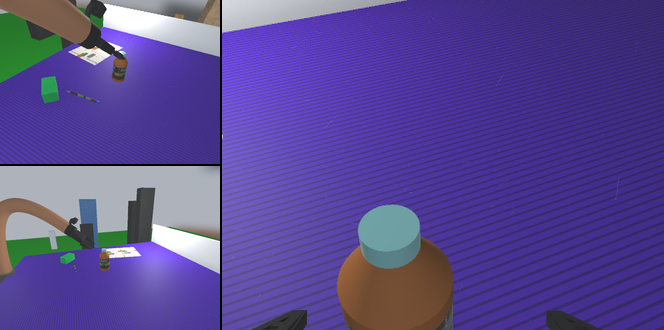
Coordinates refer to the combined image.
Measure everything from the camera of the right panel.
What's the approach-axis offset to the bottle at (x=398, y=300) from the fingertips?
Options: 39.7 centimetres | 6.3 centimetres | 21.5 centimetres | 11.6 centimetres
6.3 centimetres
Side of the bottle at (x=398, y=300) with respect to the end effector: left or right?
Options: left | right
left
